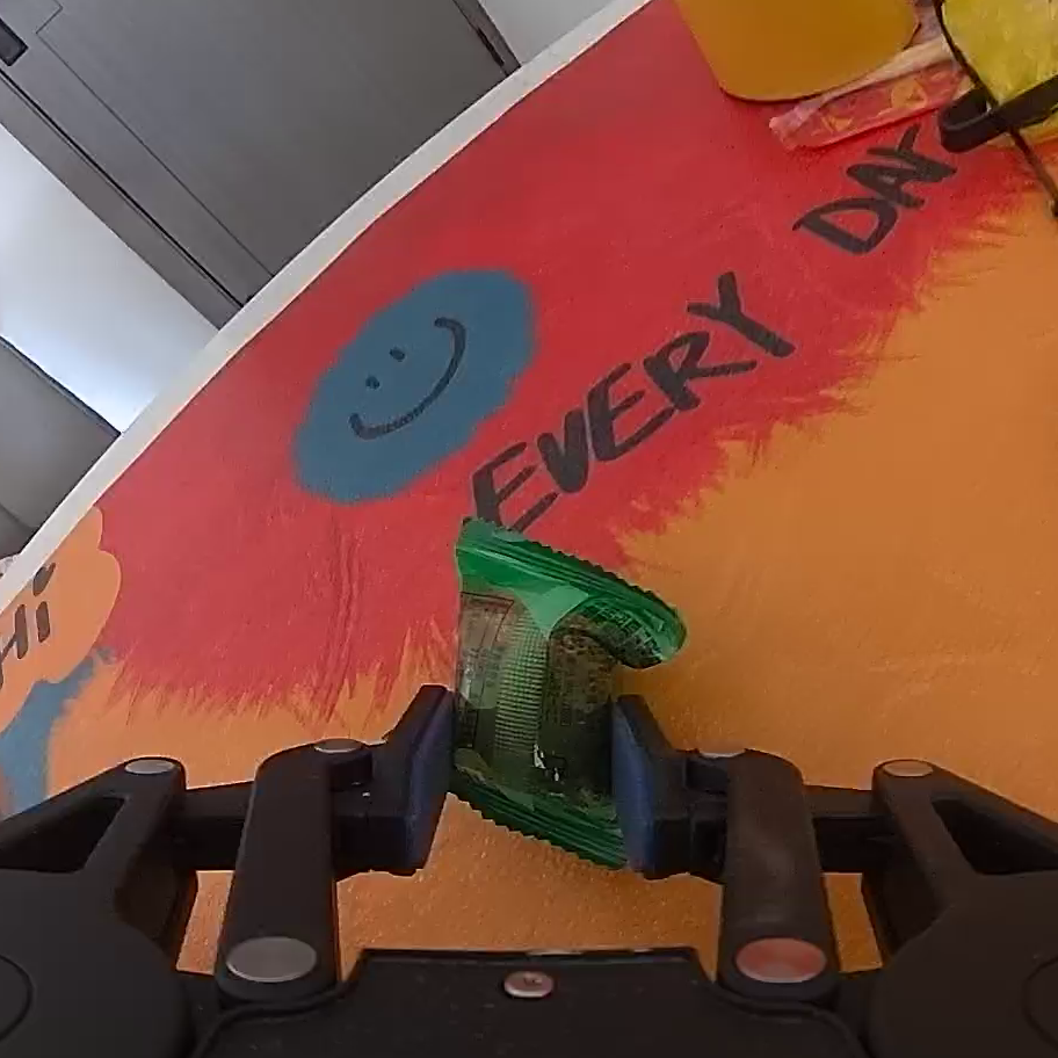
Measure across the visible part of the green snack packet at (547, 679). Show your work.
True span ≈ 4.3 cm
Opposite edges: (508, 827), (579, 558)
Span in pixels = √((579 - 508)² + (827 - 558)²) = 278 px
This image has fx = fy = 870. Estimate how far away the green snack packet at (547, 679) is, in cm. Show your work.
Depth = focal length × true span / span in pixels = 870 × 4.3 / 278 = 13.5 cm
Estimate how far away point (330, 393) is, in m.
0.298
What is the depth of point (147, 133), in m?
1.474
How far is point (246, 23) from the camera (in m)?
1.446
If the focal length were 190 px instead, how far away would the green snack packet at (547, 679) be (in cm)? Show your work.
Depth = focal length × true span / span in pixels = 190 × 4.3 / 278 = 2.9 cm
